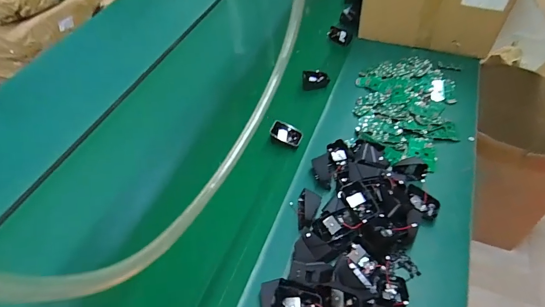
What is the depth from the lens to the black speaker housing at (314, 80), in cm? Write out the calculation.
Opposite edges: (302, 80), (330, 80)
Actual size parallel to the image plane ≈ 7.2 cm
Apparent size = 330 - 302 = 28 px
Focal length ≈ 360 px
Depth = focal length · actual size / apparent size = 360 · 7.2 / 28 = 92.6 cm
